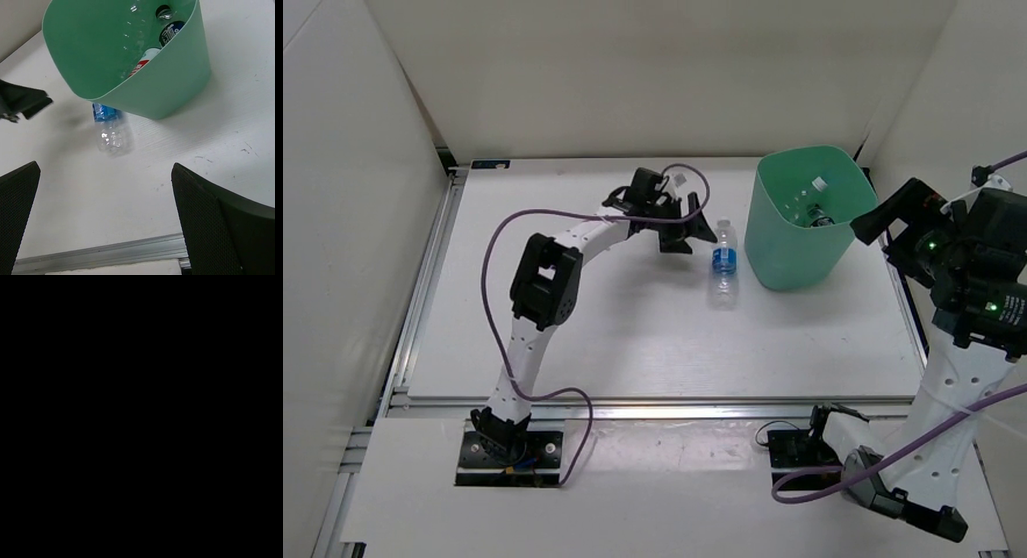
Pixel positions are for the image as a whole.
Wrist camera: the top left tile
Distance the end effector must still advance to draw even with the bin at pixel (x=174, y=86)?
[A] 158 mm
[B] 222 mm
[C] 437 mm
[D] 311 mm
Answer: [B]
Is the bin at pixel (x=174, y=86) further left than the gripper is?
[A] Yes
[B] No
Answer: [B]
